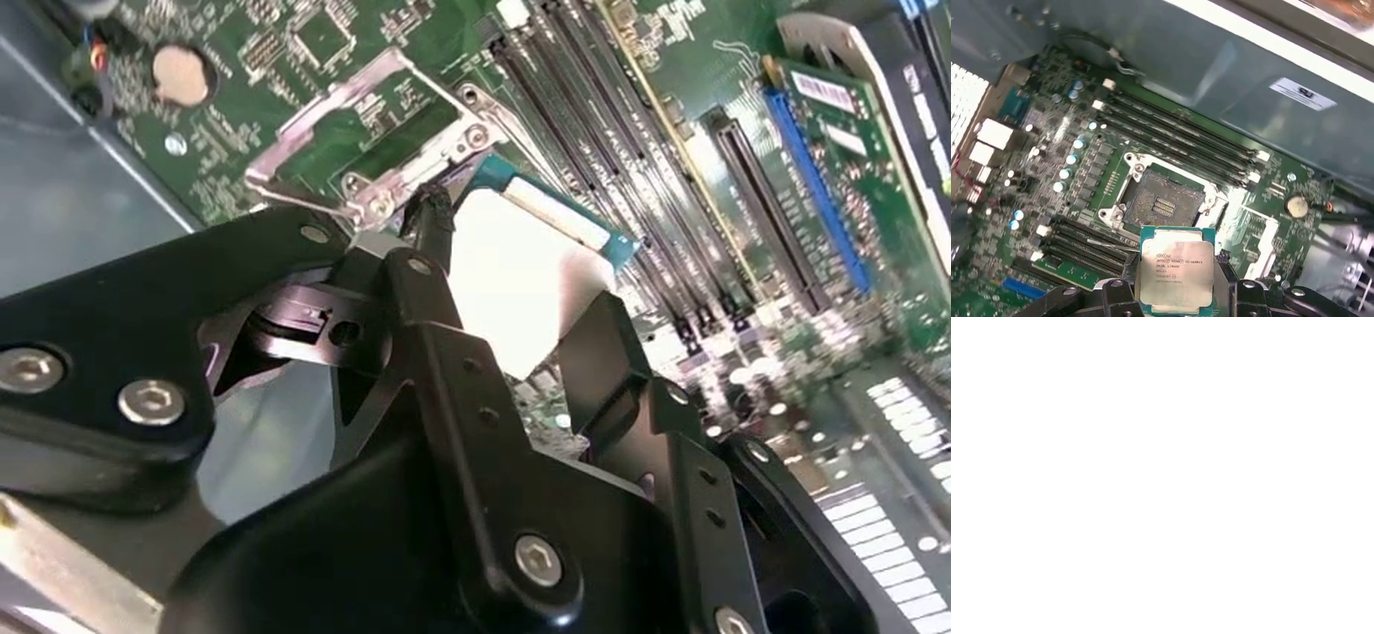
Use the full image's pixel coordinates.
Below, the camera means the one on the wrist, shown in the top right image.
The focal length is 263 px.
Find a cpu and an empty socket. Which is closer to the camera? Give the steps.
Cpu: pixel (1176, 272), depth ≈ 15.1 cm
Empty socket: pixel (1158, 202), depth ≈ 23.8 cm
Compare the depths: 15.1 < 23.8
Answer: cpu
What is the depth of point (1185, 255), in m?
0.152
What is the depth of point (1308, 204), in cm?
24.8
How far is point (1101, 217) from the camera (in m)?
0.234
